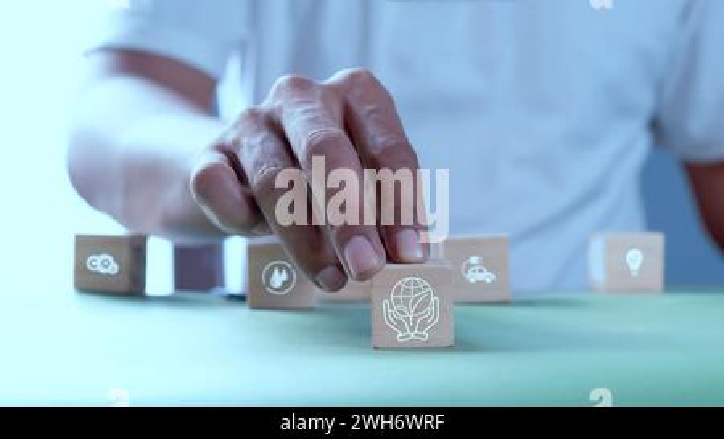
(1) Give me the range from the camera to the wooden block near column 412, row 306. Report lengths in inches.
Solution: 25.2 inches
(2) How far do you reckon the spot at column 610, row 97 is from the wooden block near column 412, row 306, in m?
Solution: 0.348 metres
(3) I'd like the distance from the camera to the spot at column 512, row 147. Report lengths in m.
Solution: 0.926 metres
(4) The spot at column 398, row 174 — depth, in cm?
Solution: 66.6 centimetres
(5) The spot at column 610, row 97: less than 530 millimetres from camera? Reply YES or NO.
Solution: NO
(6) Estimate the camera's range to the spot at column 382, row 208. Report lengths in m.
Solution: 0.652 metres
